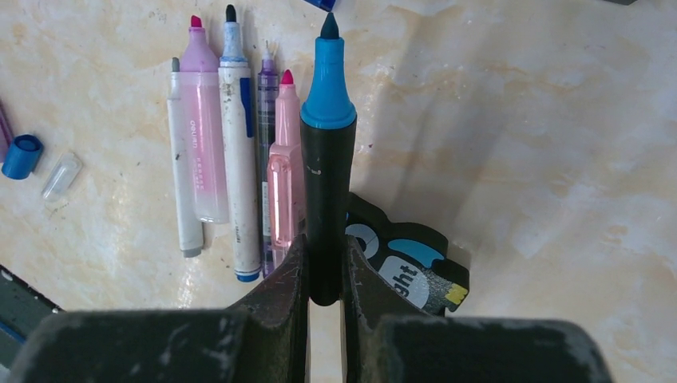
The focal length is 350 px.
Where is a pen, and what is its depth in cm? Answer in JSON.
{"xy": [233, 69], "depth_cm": 15.7}
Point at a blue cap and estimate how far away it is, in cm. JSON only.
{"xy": [24, 151], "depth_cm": 22.4}
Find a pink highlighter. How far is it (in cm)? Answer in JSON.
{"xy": [198, 77], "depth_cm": 16.3}
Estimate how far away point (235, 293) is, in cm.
21.6
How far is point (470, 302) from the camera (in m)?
0.166
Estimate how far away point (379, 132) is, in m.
0.156
